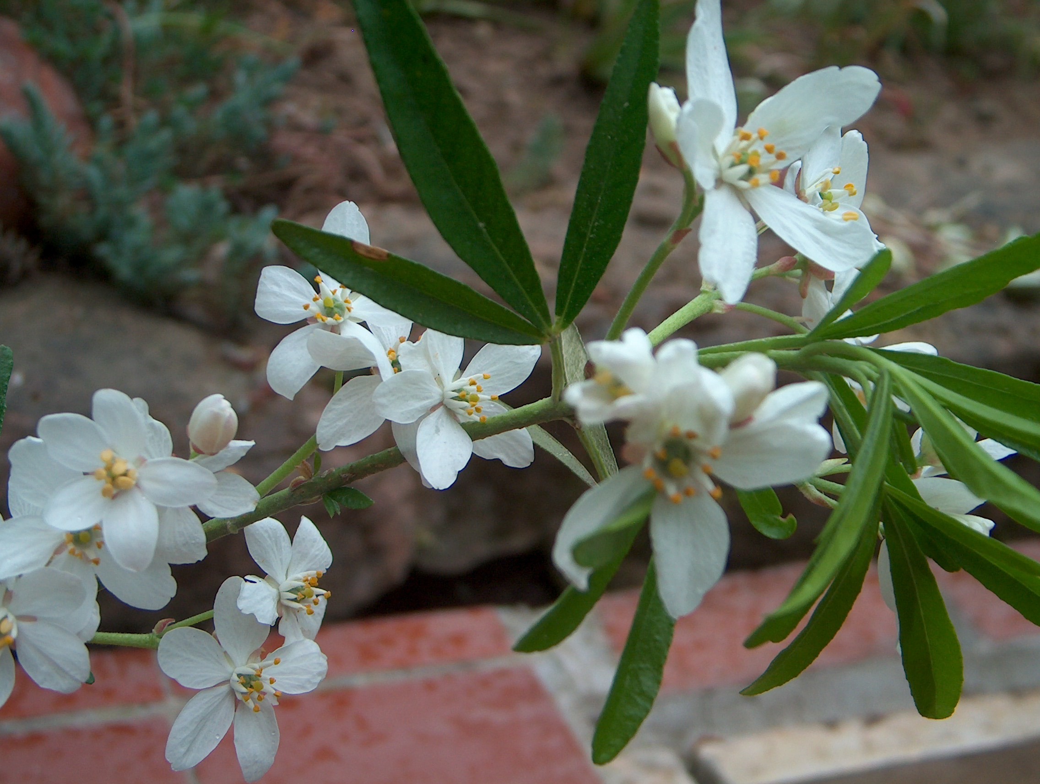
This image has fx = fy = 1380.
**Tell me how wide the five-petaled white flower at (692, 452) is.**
Approx. 1.3 inches

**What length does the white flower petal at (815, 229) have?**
Approx. 0.7 inches

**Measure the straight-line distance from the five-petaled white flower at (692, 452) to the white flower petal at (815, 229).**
Approx. 1.6 inches

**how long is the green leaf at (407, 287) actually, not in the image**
Approx. 1.5 inches

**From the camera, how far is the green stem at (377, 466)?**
Approx. 7.6 inches

